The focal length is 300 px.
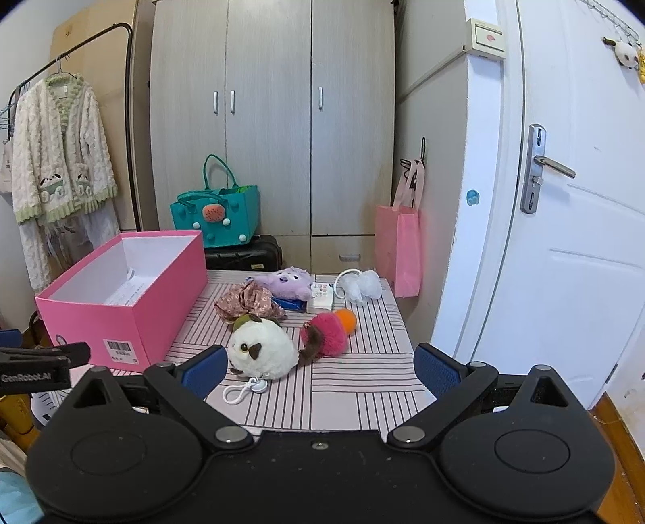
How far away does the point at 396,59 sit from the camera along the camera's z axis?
1027 mm

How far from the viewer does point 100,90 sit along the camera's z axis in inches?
37.46

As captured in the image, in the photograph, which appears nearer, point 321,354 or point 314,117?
point 321,354

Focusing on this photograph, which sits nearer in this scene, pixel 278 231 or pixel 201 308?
pixel 201 308

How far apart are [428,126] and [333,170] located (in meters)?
0.481

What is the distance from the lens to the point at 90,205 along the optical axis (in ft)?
3.449

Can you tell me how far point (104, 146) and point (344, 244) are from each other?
4.089 ft

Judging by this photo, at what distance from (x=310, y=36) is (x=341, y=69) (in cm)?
20.2

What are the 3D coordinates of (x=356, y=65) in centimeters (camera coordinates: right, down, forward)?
(15.1, -87.3, 99.0)

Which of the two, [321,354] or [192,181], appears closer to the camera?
[321,354]

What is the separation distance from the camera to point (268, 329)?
35.2 cm

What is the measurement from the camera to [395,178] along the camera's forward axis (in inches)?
48.07

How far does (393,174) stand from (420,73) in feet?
1.597

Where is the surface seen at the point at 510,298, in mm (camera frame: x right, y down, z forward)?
(522, 51, 698)

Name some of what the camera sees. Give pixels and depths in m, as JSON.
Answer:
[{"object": "white earmuffs", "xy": [361, 283], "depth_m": 0.526}, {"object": "purple plush", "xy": [288, 282], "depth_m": 0.500}, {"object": "pink pom-pom toy", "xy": [328, 335], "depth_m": 0.397}]

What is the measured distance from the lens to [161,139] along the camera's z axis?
1.065 metres

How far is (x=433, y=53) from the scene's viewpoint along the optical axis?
26.17 inches

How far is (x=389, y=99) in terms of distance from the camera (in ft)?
3.483
